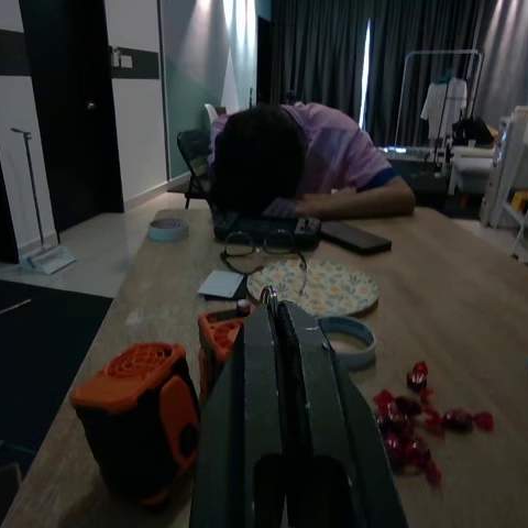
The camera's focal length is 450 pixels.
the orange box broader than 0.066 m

yes

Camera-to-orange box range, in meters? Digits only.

0.310

